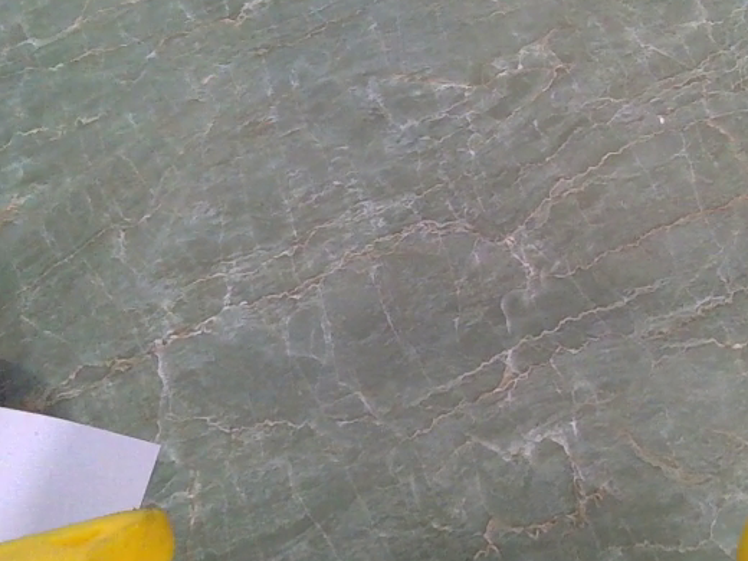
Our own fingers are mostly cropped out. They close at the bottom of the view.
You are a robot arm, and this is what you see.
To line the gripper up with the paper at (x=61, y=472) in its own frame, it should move 15.2 cm to the left and 7.2 cm down.
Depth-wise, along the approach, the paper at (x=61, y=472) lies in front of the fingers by 10.0 cm.
